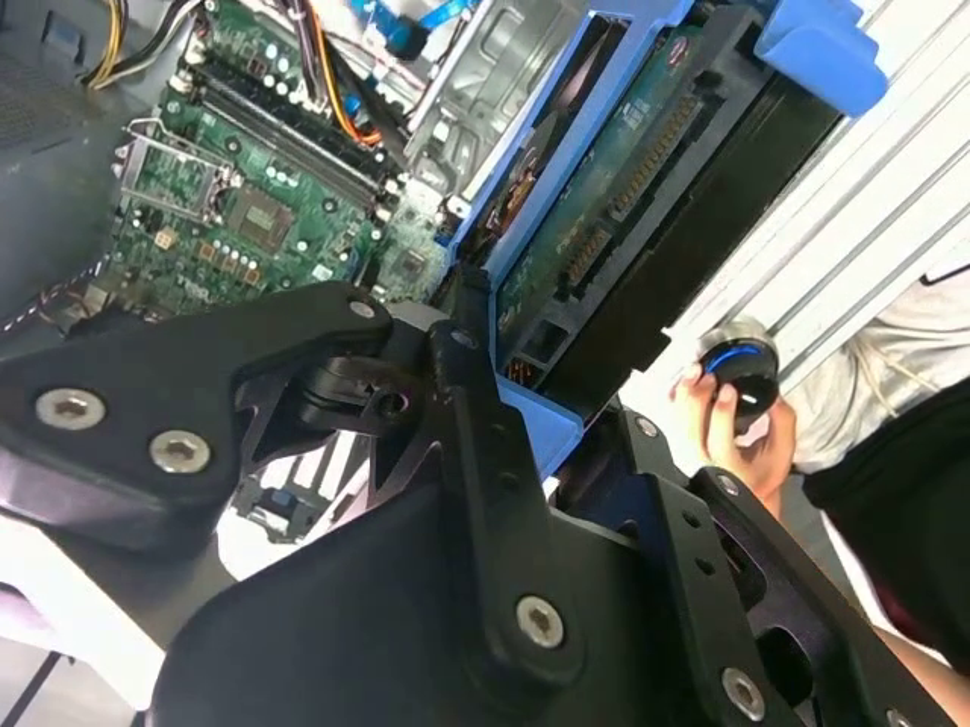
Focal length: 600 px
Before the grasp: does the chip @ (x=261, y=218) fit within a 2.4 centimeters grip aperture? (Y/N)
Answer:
N
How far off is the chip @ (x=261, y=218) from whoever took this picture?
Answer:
43.8 centimeters
